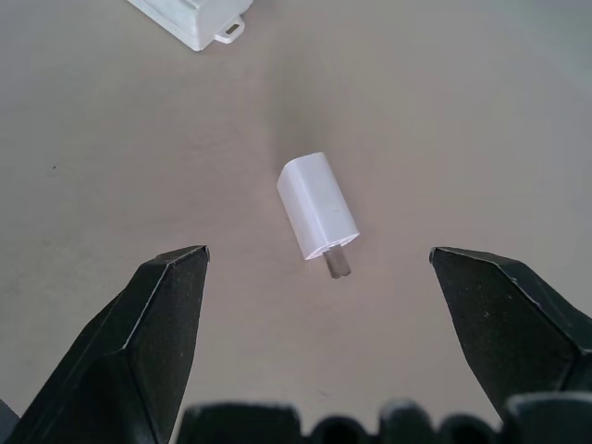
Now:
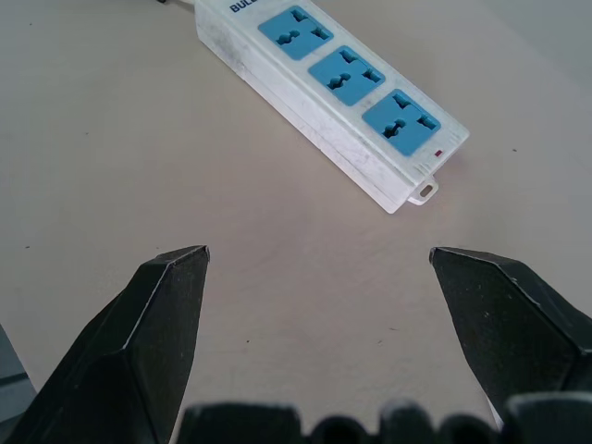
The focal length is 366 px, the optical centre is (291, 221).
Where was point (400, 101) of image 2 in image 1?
out of view
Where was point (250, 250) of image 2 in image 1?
[59, 95]
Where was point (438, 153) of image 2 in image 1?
out of view
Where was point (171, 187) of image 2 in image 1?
out of view
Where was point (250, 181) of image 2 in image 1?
[56, 33]
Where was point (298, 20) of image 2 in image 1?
out of view
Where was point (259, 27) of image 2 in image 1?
out of view
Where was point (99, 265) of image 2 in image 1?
out of view
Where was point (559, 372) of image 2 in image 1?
on the gripper
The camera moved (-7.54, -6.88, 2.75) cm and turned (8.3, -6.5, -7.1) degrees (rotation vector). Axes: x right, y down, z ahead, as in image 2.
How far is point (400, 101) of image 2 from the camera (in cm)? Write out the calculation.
In image 1: out of view, so can't triangulate
Depth ≈ 20.6 cm
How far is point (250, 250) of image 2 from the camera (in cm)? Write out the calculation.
In image 1: (59, 95)
Lens distortion: small
With the camera's turn undone = (59, 95) rotated by (-8.3, 6.5, 7.1) degrees = (134, 135)
Shift in x = 134 − 250 = -116 px
Pixels from centre = 134 − 291 = -157 px
Depth = (focal length × move right − pixels from centre × move ahead) ÷ shift = (366 × (-7.54) − (-157) × 2.75) ÷ (-116) = (-2759.64 − (-431.75)) ÷ (-116) = -2327.89 ÷ (-116) = 20.1 cm
